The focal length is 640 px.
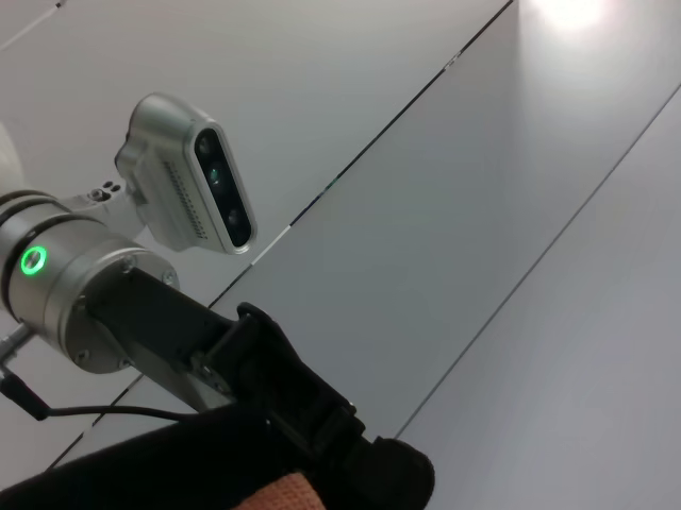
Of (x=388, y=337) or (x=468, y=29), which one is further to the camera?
(x=468, y=29)

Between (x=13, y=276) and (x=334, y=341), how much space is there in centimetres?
57.9

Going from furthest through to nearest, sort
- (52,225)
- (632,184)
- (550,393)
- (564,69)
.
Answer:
(564,69) → (632,184) → (550,393) → (52,225)

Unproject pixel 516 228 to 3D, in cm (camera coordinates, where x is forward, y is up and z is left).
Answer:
(83.2, 3.5, -21.7)

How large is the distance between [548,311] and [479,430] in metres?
0.164

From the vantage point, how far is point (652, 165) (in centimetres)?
81.2

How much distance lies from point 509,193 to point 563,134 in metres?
0.121

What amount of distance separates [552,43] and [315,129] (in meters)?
0.401

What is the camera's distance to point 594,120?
895mm

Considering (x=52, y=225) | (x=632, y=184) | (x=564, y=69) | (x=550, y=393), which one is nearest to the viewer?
(x=52, y=225)

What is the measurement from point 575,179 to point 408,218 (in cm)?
22.7

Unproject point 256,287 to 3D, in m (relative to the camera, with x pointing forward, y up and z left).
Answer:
(0.951, -0.046, 0.135)

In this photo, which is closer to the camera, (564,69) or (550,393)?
(550,393)

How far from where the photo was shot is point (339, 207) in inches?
38.72

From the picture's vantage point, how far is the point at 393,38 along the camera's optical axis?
102.9 centimetres

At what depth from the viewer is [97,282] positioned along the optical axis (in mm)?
269

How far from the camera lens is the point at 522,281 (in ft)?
2.564

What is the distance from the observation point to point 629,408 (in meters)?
0.632

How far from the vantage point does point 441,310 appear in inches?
31.45

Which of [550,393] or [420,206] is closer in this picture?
[550,393]

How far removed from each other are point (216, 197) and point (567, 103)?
755 mm

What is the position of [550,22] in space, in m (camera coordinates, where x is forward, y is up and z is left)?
(1.056, 0.380, -0.329)

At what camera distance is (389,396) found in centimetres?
74.7
